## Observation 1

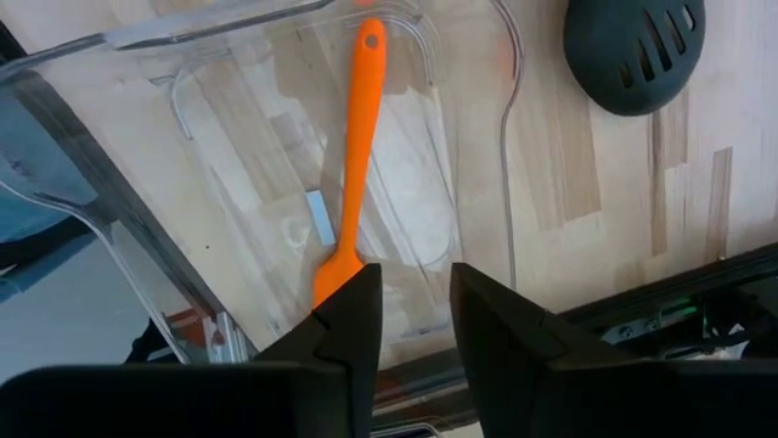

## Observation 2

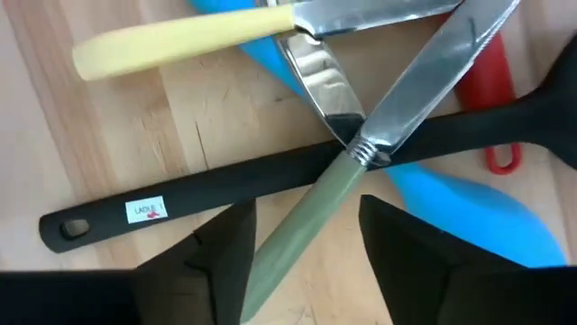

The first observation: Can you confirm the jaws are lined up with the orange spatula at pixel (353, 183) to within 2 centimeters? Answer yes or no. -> No.
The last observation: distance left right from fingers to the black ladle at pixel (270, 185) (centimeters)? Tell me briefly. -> Roughly 1.8 centimeters left for the black ladle at pixel (270, 185).
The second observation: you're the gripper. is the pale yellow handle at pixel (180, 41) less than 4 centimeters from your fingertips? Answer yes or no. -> No.
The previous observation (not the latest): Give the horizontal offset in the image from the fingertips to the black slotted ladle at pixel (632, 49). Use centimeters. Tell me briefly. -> Just about 11.2 centimeters right.
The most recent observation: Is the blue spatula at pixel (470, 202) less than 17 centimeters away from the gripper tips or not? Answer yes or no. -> Yes.
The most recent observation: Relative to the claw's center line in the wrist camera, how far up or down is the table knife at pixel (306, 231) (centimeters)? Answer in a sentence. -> The table knife at pixel (306, 231) is 1.6 centimeters down.
